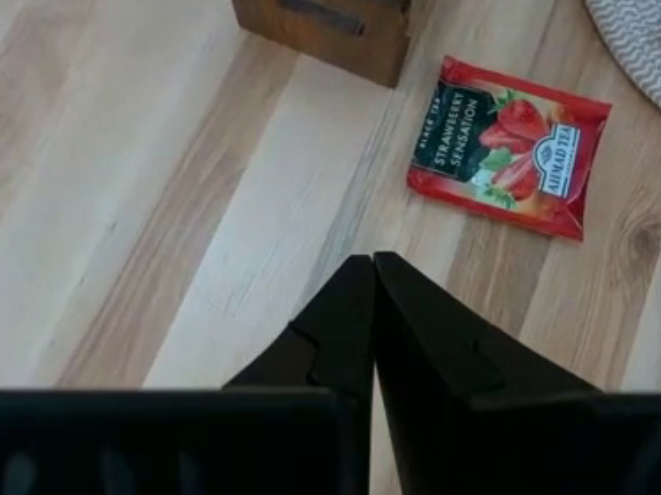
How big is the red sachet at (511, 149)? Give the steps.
Real size ≈ 7.2 cm
Endpoints: (423, 123), (589, 173)
Size in the image = √((589 − 423)² + (173 − 123)²) = 173 px
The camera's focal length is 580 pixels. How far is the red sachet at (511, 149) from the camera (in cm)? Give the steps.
Depth = focal length × real size ÷ size in the image = 580 × 7.2 ÷ 173 = 24.1 cm
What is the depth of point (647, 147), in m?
0.248
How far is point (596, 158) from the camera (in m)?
0.247
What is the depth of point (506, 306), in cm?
23.3
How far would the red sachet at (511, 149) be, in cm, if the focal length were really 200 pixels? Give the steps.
Depth = focal length × real size ÷ size in the image = 200 × 7.2 ÷ 173 = 8.3 cm
